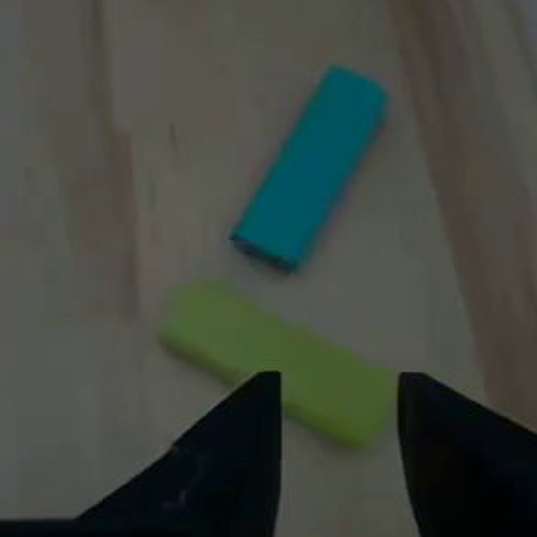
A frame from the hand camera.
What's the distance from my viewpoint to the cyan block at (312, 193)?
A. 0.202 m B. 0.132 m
A
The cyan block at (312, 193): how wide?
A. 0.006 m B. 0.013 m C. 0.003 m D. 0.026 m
D
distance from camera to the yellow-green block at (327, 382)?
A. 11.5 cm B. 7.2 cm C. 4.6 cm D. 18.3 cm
D
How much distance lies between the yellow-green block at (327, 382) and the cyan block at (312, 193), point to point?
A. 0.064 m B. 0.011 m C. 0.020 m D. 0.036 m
A
